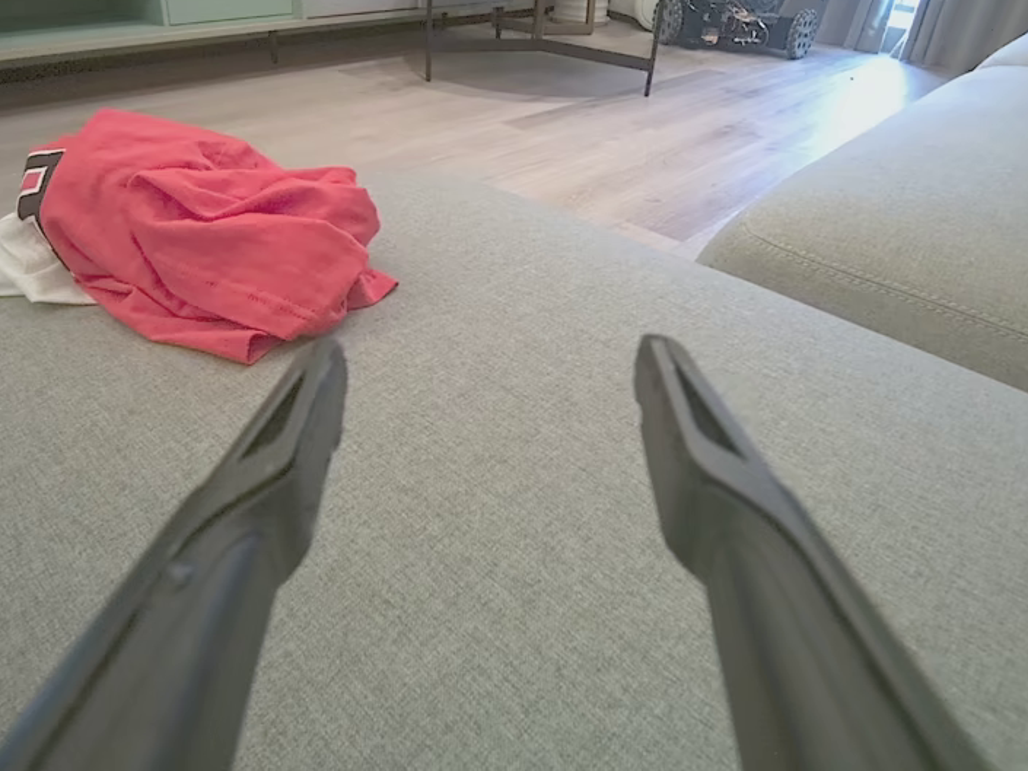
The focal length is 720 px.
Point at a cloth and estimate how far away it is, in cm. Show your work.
Location: (209, 241)
Endpoints: (20, 195), (392, 288)
Size in the image = √((392 - 20)² + (288 - 195)²) = 383 px
Actual size ≈ 19.7 cm
Depth = focal length · actual size / size in the image = 720 · 19.7 / 383 = 37.0 cm
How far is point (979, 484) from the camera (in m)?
0.274
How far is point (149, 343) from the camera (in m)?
0.338
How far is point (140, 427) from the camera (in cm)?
28.8
